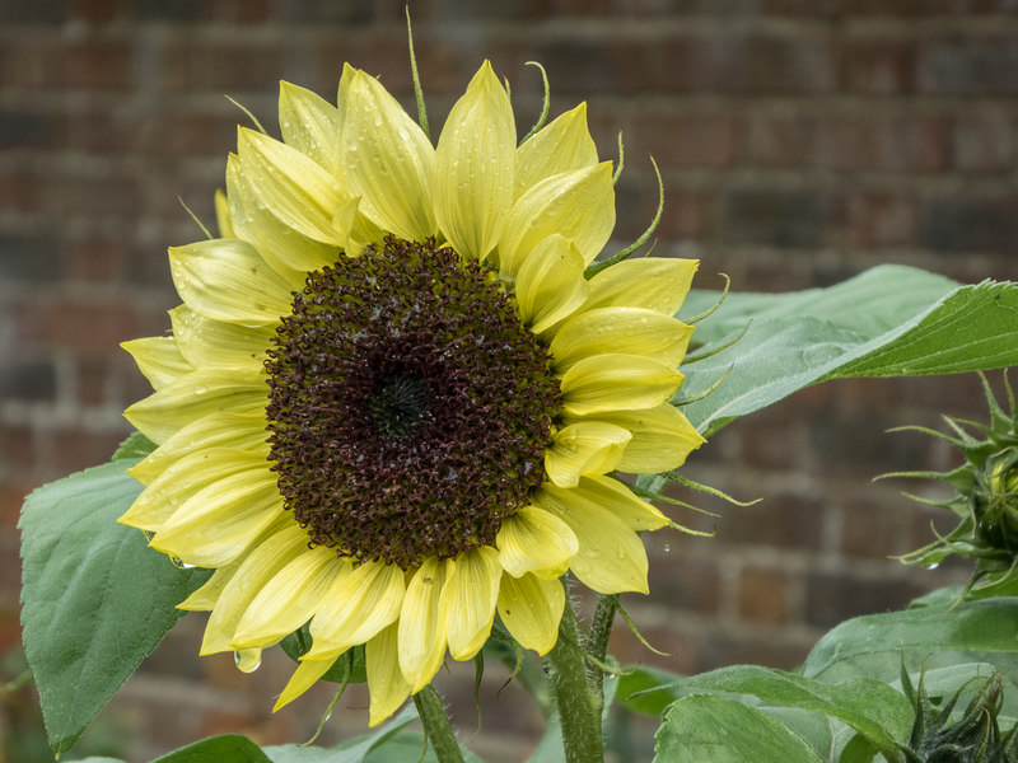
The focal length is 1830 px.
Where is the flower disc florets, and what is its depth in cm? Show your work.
Position in the image: (406, 405)
Edges: (406, 242), (406, 567)
Size in the image = 567 - 242 = 325 px
Real size ≈ 7.6 cm
Distance from the camera = focal length * real size / size in the image = 1830 * 7.6 / 325 = 42.8 cm
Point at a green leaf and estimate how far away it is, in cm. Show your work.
Position in the image: (92, 594)
Edges: (66, 749), (99, 467)
Size in the image = sqrt((99 - 66)^2 + (749 - 467)^2) = 284 px
Real size ≈ 6.6 cm
Distance from the camera = focal length * real size / size in the image = 1830 * 6.6 / 284 = 42.5 cm
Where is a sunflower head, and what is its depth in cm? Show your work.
Position in the image: (406, 388)
Edges: (284, 703), (498, 78)
Size in the image = sqrt((498 - 284)^2 + (703 - 78)^2) = 661 px
Real size ≈ 15.1 cm
Distance from the camera = focal length * real size / size in the image = 1830 * 15.1 / 661 = 41.8 cm
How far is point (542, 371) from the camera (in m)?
0.42
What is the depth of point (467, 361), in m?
0.42
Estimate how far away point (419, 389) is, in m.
0.43
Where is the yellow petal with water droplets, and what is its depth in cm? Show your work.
Position in the image: (475, 165)
Edges: (465, 254), (485, 61)
Size in the image = sqrt((485 - 465)^2 + (254 - 61)^2) = 194 px
Real size ≈ 4.3 cm
Distance from the camera = focal length * real size / size in the image = 1830 * 4.3 / 194 = 40.6 cm
